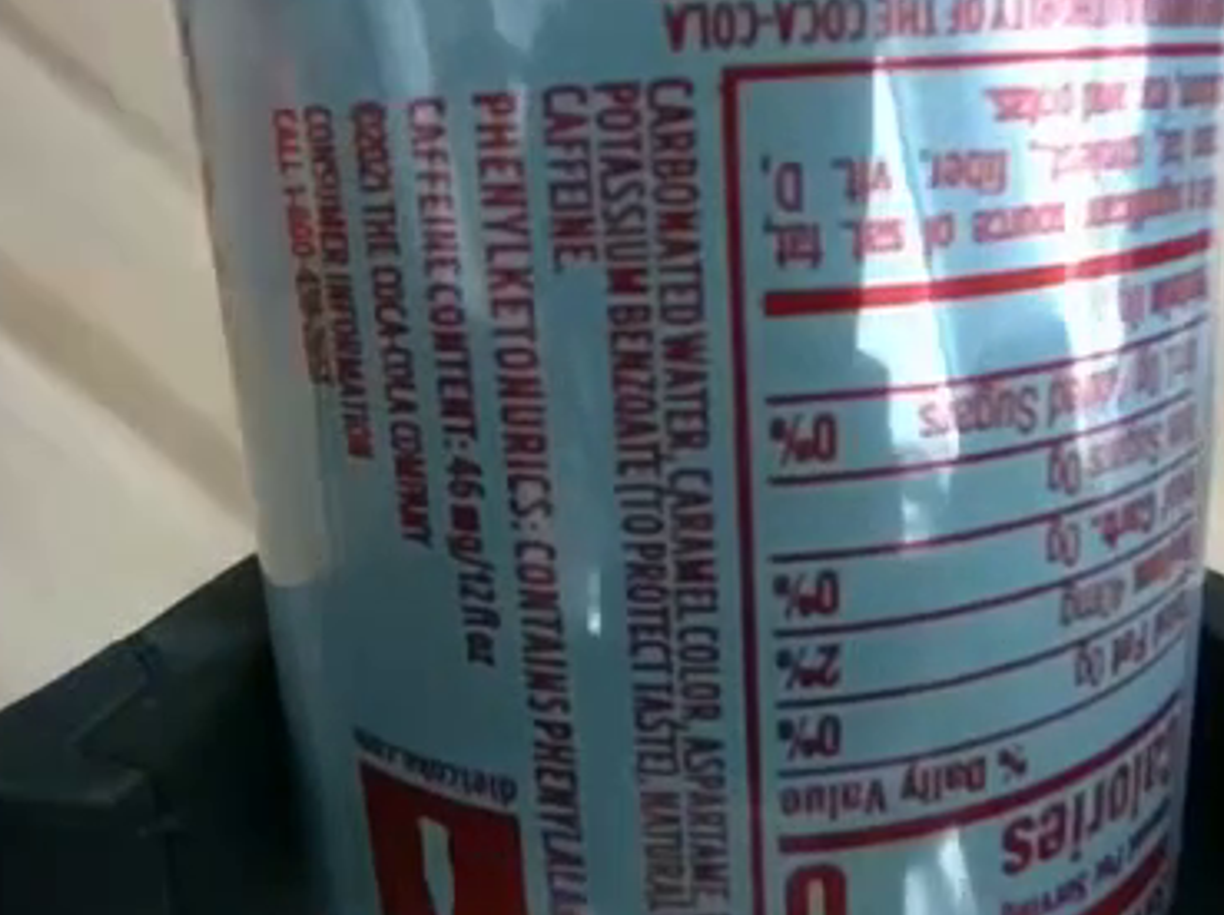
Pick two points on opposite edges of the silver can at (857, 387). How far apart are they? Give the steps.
Physical span: about 6.5 cm
Endpoints: (237, 387), (1215, 387)
Span in the image = 1215 - 237 = 978 px
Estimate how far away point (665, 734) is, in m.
0.062
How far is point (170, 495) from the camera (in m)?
0.206
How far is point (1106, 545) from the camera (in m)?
0.065
